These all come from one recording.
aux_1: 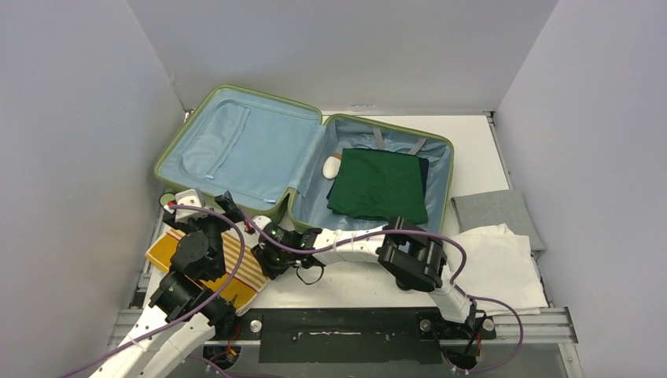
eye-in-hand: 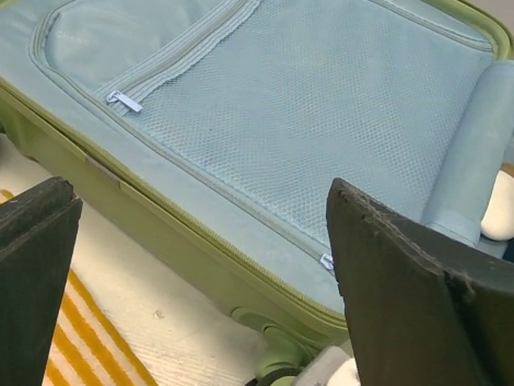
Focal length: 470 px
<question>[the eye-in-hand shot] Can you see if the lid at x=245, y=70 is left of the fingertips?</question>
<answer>no</answer>
